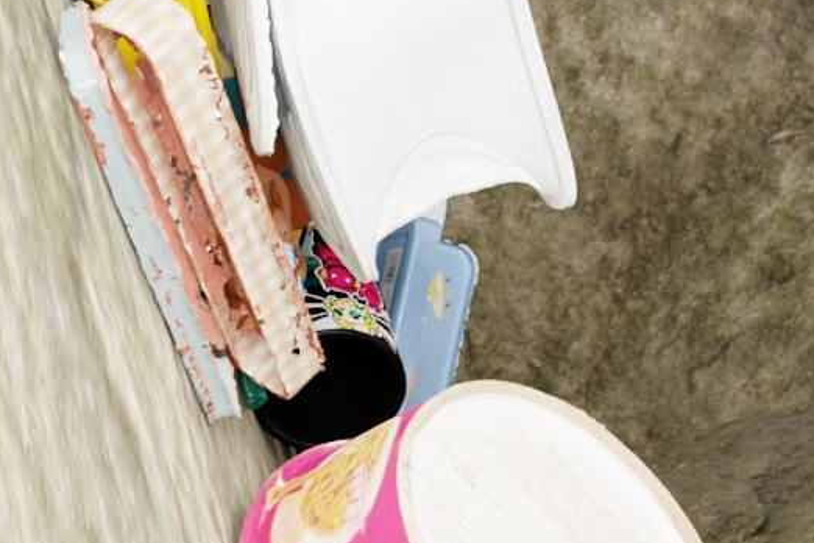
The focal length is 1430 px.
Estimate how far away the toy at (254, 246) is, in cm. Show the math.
Edges: (217, 138), (292, 395)
Real size ≈ 12.5 cm
Size in pixels = √((292 − 217)² + (395 − 138)²) = 268 px
Distance = focal length × real size / size in pixels = 1430 × 12.5 / 268 = 66.7 cm
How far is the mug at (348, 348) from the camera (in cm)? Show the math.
Edges: (327, 243), (277, 440)
Real size ≈ 11.3 cm
Size in pixels = √((327 − 277)² + (440 − 243)²) = 203 px
Distance = focal length × real size / size in pixels = 1430 × 11.3 / 203 = 79.6 cm
